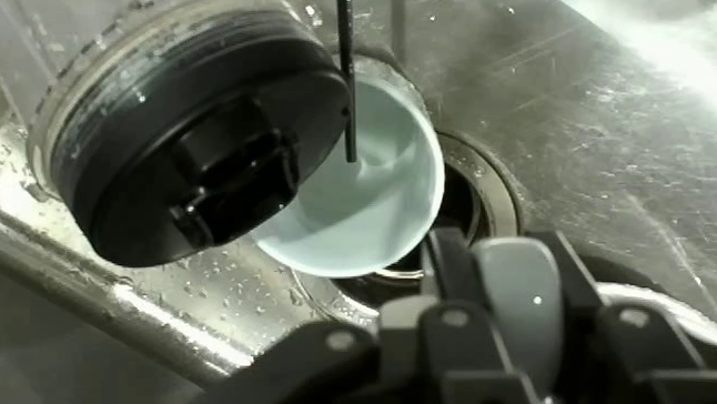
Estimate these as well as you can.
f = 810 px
**Question:** What distance is there between the surface at column 562, row 82 and the surface at column 157, row 60? Use centimeters.
**Answer:** Going straight from the surface at column 562, row 82 to the surface at column 157, row 60 covers 21cm.

**Question:** Is distance camera to the grey-white handle @ column 524, row 310 smaller than 9.2cm? Write 1 for yes and 0 for no.
**Answer:** 0

**Question:** checking depth order, the surface at column 27, row 195 or the surface at column 4, row 51 nearer the camera?
**Answer:** In this photo, of the surface at column 27, row 195 and the surface at column 4, row 51, the one closer to the camera is the surface at column 4, row 51.

**Question:** For this image, determine the depth of the surface at column 625, row 26. Use centimeters.
**Answer:** The range from the camera to the surface at column 625, row 26 is 36cm.

**Question:** So which is further, the surface at column 157, row 60 or the surface at column 562, row 82?
**Answer:** Of the surface at column 157, row 60 and the surface at column 562, row 82, the one with the larger depth is the surface at column 562, row 82.

**Question:** I want to know how far the surface at column 537, row 30 is from the camera. Use centimeters.
**Answer:** The range from the camera to the surface at column 537, row 30 is 37cm.

**Question:** Work out how far the surface at column 112, row 208 is from the camera's viewpoint. Use centimeters.
**Answer:** From the viewpoint of this photo, the surface at column 112, row 208 is 23cm away.

**Question:** What distance separates the surface at column 112, row 208 from the grey-white handle @ column 524, row 310? Use centimeters.
**Answer:** The Euclidean distance from the surface at column 112, row 208 to the grey-white handle @ column 524, row 310 measures 13cm.

